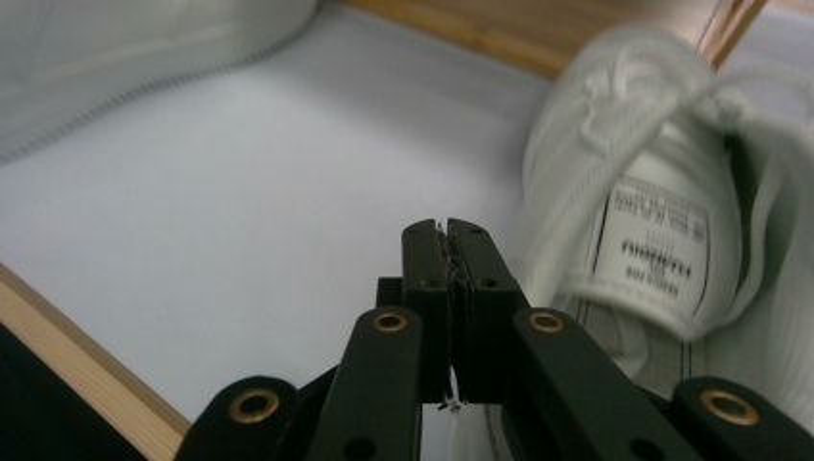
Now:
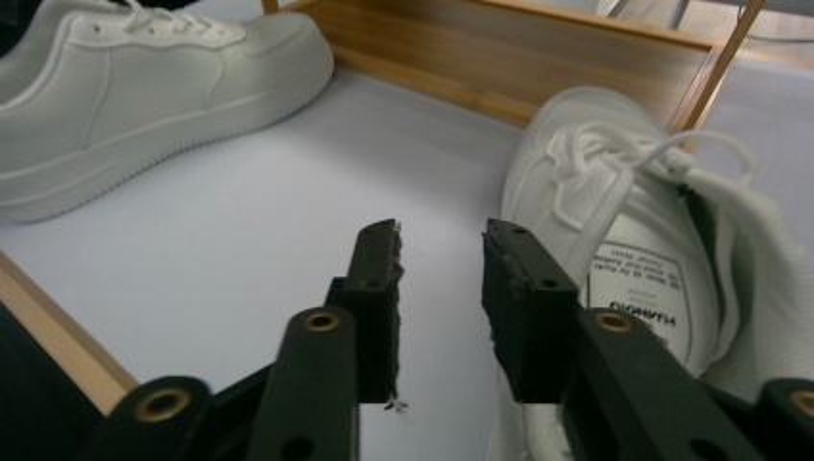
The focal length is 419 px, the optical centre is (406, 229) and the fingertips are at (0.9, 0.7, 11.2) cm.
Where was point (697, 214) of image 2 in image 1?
[739, 169]
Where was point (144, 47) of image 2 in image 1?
out of view
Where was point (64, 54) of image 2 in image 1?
out of view
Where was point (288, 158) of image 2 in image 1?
[270, 101]
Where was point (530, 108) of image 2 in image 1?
[541, 51]
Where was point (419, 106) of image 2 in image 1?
[416, 46]
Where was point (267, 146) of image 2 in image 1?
[244, 87]
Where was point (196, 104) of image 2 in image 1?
[157, 32]
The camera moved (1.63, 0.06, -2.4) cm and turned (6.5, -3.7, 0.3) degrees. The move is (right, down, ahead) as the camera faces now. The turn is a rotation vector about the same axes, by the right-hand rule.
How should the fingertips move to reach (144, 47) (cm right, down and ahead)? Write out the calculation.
In image 1: out of view, so can't triangulate
Depth by eye ≈ 26.9 cm
Right of the camera ≈ -17.0 cm
Down from the camera ≈ -11.9 cm
Offset = (right, down, depth) − fingertips = (-17.0, -11.9, 26.9) − (0.9, 0.7, 11.2) = (-17.9, -12.6, 15.7) cm
Between the fingers? no
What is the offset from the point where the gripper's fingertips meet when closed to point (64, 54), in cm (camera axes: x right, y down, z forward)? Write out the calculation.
In image 1: out of view, so can't triangulate
Depth by eye ≈ 24.3 cm
Right of the camera ≈ -20.0 cm
Down from the camera ≈ -10.3 cm
Offset = (right, down, depth) − fingertips = (-20.0, -10.3, 24.3) − (0.9, 0.7, 11.2) = (-20.9, -11.0, 13.1) cm
Between the fingers? no
